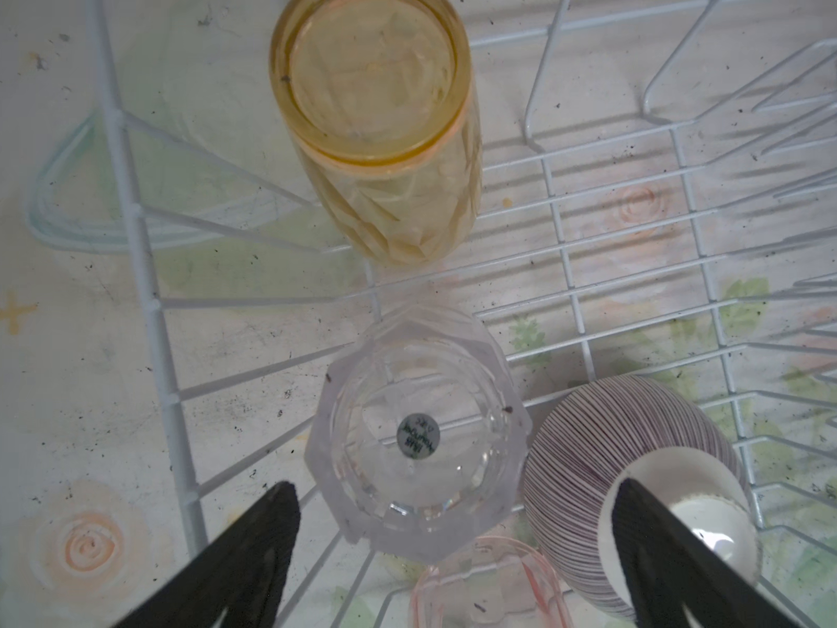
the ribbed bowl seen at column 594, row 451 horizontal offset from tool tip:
Right 6 cm
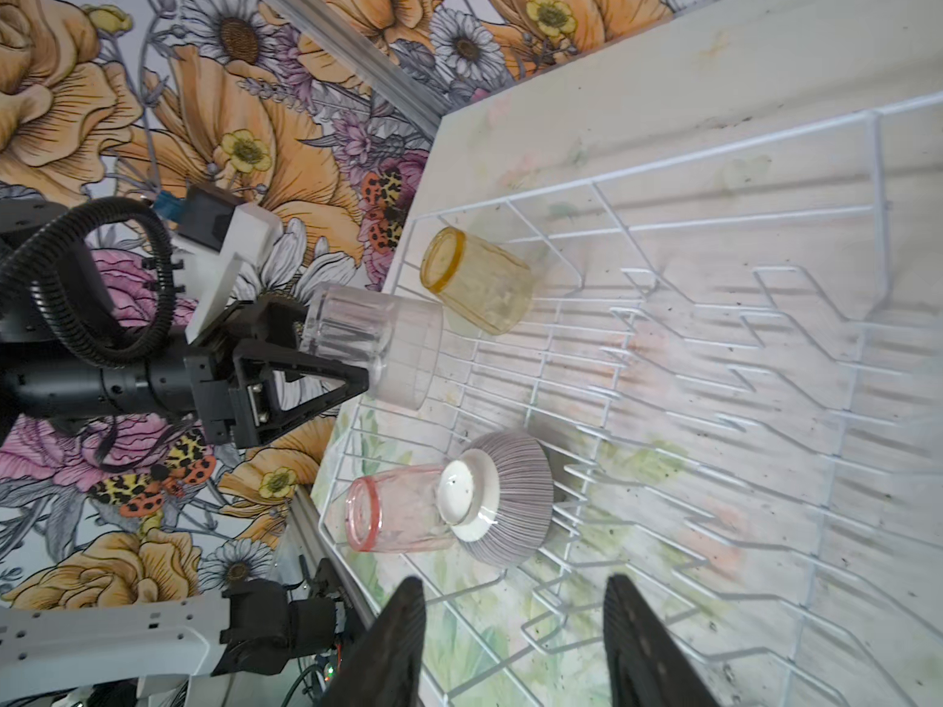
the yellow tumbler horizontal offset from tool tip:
Left 3 cm
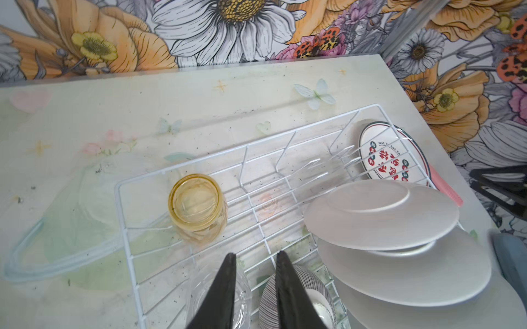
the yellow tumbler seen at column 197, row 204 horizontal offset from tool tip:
Left 7 cm
